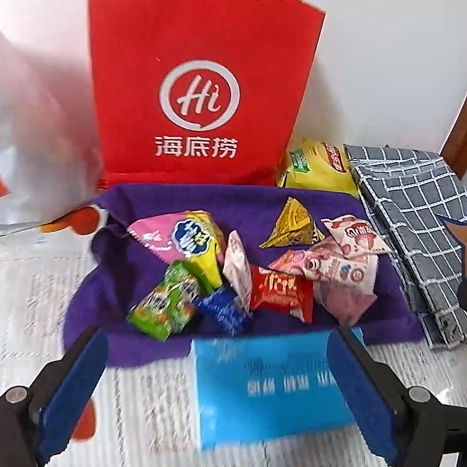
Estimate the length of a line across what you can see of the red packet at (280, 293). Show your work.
Real size ≈ 4.0 cm
Edge pixels: (277, 311), (285, 274)
Apparent size = sqrt((285 - 277)^2 + (311 - 274)^2) = 38 px
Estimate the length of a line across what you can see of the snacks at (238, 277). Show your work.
Real size ≈ 6.4 cm
Edge pixels: (227, 244), (249, 306)
Apparent size = sqrt((249 - 227)^2 + (306 - 244)^2) = 66 px
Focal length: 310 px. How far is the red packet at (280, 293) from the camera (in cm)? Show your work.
Distance from the camera = focal length * real size / apparent size = 310 * 4.0 / 38 = 32.6 cm
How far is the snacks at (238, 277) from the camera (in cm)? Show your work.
Distance from the camera = focal length * real size / apparent size = 310 * 6.4 / 66 = 30.1 cm
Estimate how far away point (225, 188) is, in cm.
39.1
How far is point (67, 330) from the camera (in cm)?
25.3
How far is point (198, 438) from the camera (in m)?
0.190
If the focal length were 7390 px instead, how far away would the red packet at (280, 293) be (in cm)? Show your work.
Distance from the camera = focal length * real size / apparent size = 7390 * 4.0 / 38 = 777.9 cm
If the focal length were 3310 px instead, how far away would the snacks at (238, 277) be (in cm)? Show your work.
Distance from the camera = focal length * real size / apparent size = 3310 * 6.4 / 66 = 321.0 cm
